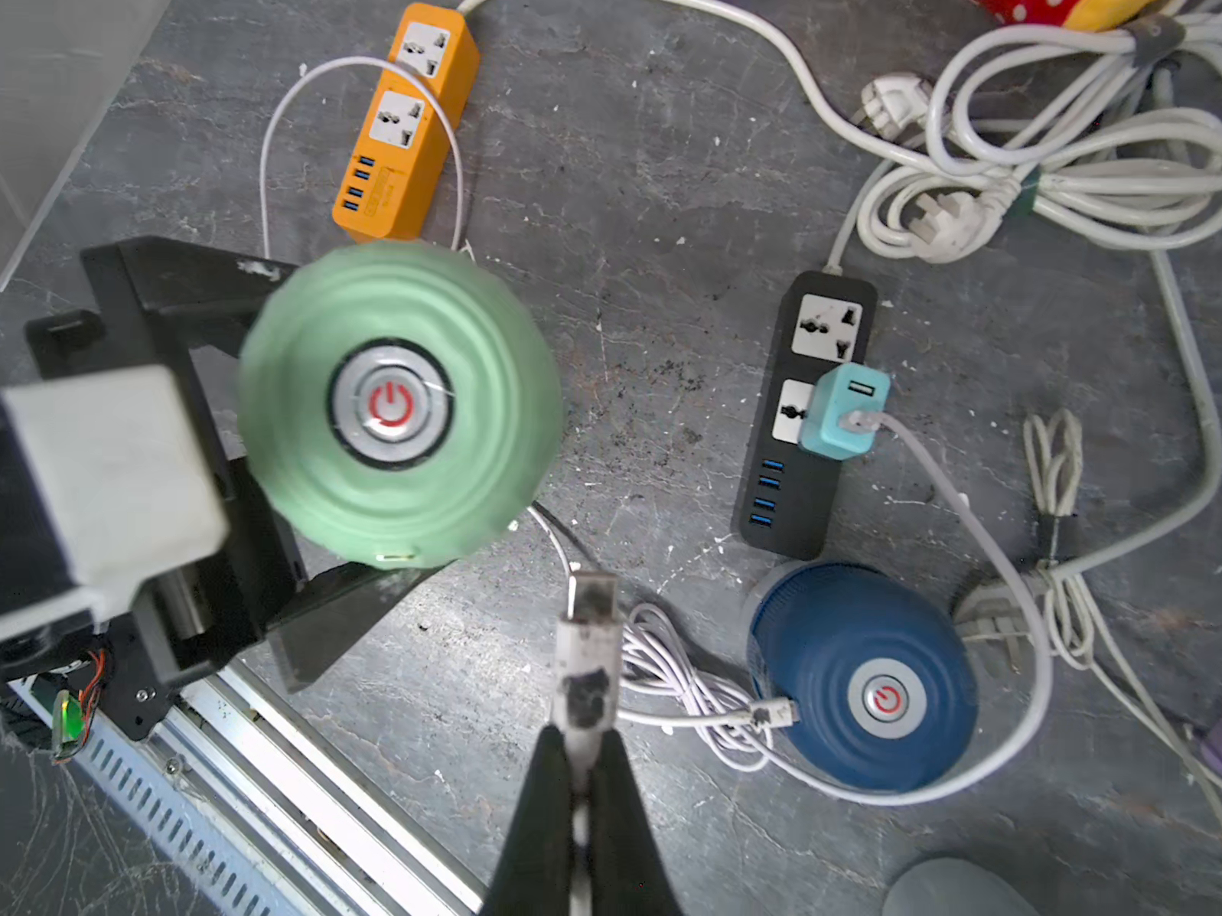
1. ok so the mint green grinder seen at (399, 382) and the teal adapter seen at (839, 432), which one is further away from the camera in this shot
the teal adapter
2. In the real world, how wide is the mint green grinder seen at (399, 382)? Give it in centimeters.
about 8cm
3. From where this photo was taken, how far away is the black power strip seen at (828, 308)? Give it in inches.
about 12in
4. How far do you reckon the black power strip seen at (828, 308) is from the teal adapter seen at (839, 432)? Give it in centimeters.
about 9cm
